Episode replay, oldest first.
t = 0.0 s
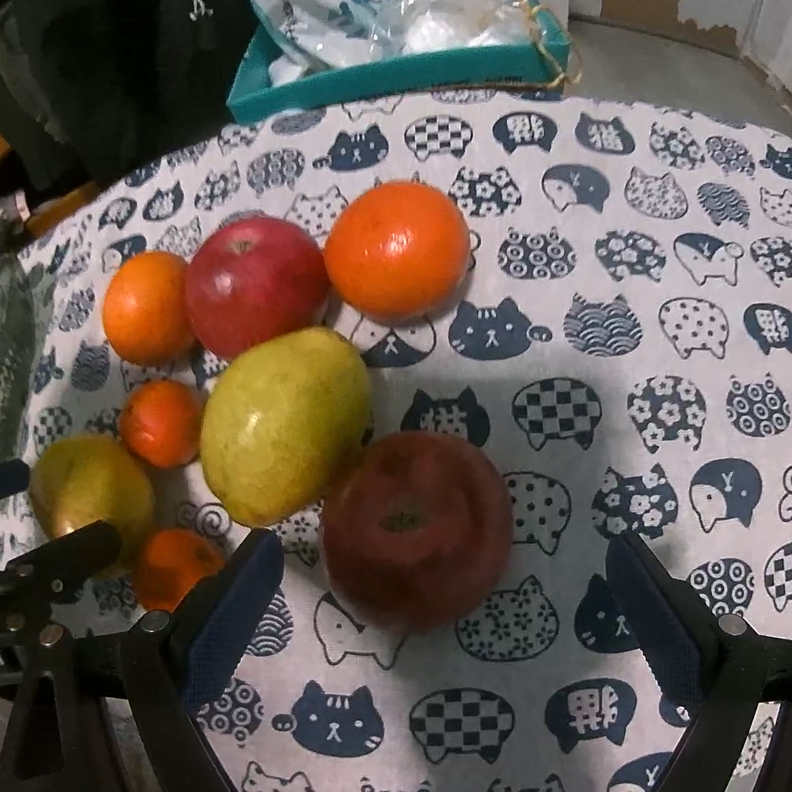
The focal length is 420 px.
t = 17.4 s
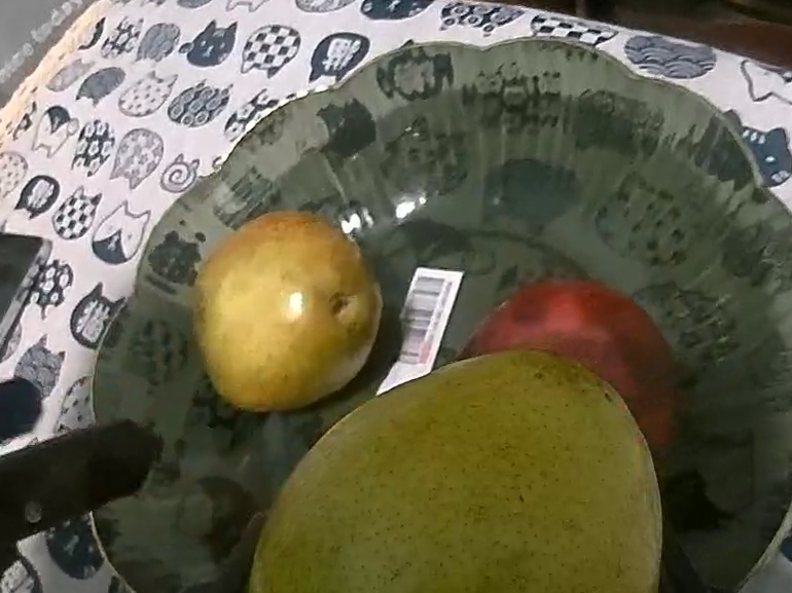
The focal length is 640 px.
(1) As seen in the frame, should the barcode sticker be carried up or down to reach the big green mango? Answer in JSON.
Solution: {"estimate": "down"}
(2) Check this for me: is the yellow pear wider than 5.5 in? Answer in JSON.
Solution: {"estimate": false}
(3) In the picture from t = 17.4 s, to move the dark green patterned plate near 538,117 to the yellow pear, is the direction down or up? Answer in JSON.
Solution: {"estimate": "down"}
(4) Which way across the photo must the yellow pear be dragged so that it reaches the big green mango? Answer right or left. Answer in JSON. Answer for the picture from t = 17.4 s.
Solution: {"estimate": "right"}
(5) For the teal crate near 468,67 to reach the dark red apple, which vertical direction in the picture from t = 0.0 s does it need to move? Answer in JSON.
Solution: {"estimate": "down"}
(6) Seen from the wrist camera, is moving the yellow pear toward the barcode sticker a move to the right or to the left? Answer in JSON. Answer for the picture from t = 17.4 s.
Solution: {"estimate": "right"}
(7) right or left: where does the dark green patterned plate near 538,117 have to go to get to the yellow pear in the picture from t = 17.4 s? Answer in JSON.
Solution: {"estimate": "left"}
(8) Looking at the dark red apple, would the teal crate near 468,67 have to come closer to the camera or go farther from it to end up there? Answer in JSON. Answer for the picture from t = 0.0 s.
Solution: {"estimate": "closer"}
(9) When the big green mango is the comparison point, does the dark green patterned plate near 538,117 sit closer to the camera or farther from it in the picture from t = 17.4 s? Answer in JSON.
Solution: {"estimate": "farther"}
